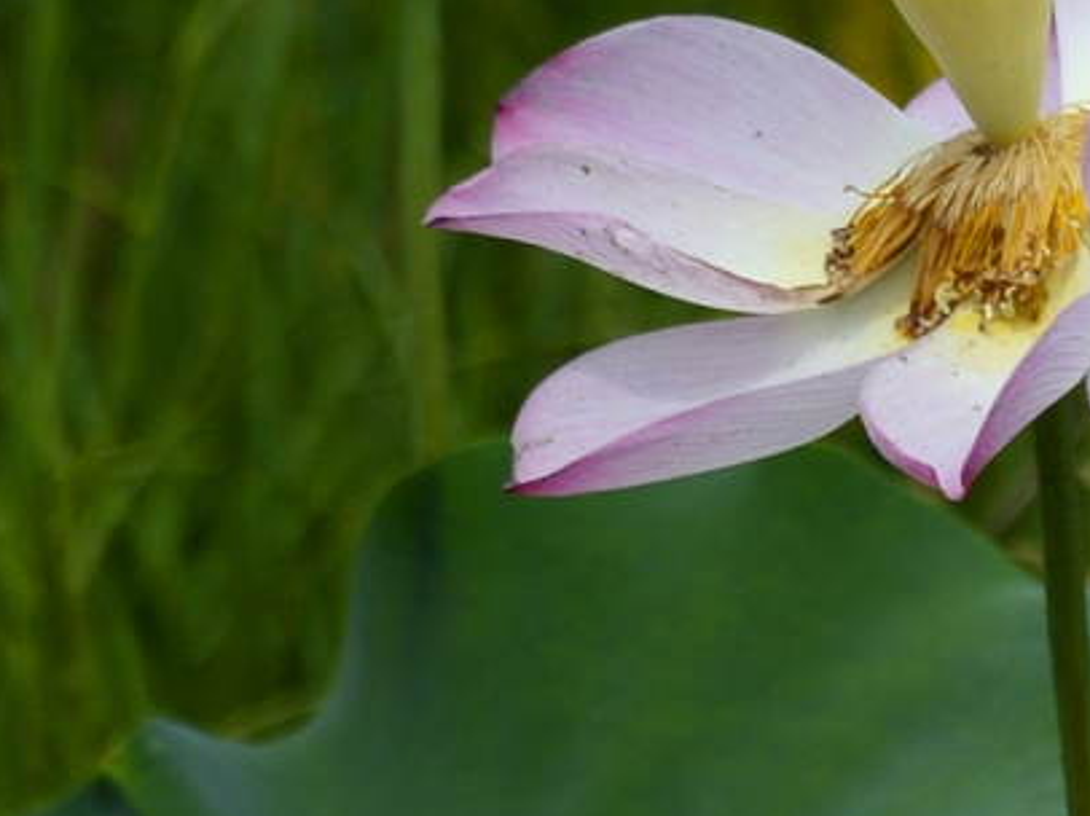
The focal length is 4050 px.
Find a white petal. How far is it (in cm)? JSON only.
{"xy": [688, 159], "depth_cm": 65.2}
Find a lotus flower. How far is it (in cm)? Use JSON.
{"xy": [1029, 191], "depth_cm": 63.9}
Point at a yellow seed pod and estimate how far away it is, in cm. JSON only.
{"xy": [978, 4], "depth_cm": 62.8}
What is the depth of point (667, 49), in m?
0.646
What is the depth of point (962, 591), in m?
0.769
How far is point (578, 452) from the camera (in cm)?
60.2
